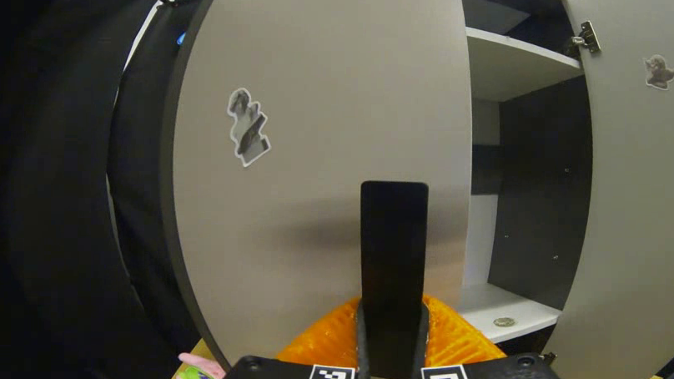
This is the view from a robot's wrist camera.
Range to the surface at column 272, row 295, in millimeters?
Roughly 216 millimeters
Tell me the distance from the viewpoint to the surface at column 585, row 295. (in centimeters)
Roughly 20.6 centimeters
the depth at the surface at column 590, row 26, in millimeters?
Roughly 154 millimeters
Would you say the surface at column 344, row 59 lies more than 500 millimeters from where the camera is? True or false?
False
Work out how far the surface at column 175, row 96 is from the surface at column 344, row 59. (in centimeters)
Roughly 15.8 centimeters
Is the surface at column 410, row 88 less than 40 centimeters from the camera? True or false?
True
